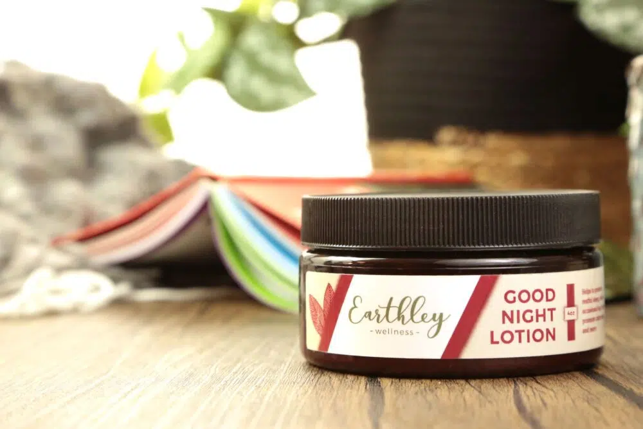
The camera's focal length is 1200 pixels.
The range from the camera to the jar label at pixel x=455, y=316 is 0.293 meters.
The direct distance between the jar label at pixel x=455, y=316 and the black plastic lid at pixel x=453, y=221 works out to 0.023 meters.
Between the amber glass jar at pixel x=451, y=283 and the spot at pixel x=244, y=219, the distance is 0.144 meters.
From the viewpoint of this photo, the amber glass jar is 0.292 meters away.
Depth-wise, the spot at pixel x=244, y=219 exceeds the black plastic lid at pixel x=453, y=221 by 0.127 meters.
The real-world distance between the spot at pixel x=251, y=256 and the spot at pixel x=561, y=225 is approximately 0.146 meters.
